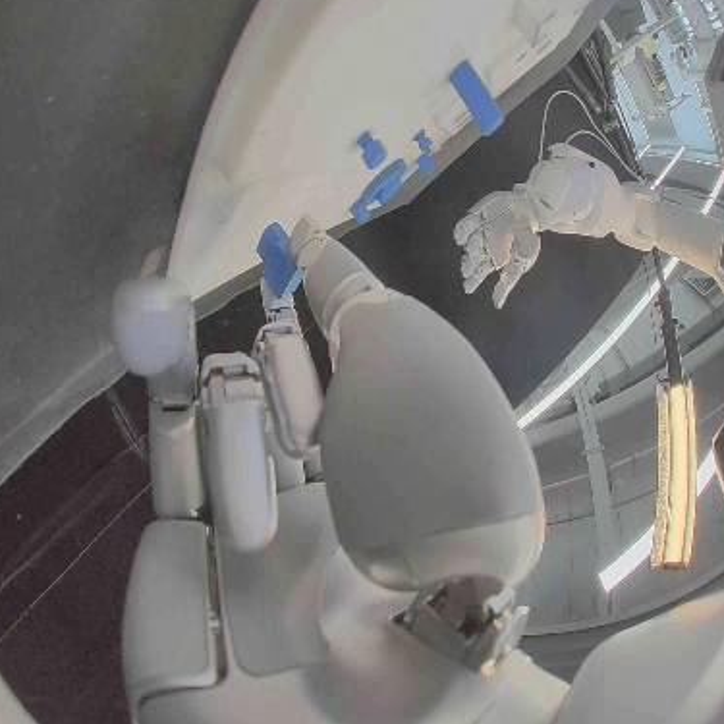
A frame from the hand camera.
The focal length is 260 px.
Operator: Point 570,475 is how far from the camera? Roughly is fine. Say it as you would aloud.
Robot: two hundred twenty-four centimetres
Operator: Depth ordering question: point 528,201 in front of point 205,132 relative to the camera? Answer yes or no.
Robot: no
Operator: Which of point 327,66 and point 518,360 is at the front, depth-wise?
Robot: point 327,66
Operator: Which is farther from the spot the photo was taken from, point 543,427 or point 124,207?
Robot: point 543,427
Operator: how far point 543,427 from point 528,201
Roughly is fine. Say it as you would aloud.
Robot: three hundred twenty-eight centimetres
